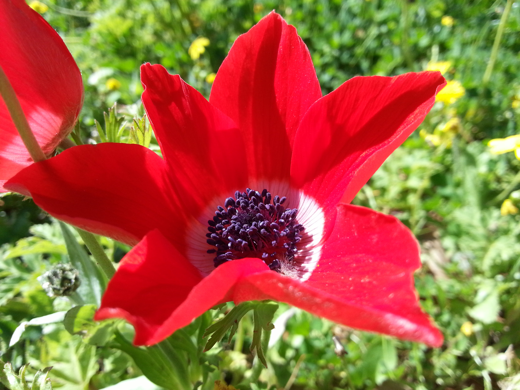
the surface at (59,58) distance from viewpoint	2.8 in.
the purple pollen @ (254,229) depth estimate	3.3 in.
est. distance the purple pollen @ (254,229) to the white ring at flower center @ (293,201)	0.4 in.
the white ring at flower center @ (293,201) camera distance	3.6 in.
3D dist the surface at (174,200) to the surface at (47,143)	0.8 in.
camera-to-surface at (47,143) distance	3.0 in.
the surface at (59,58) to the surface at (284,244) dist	1.6 in.
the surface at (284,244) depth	3.4 in.
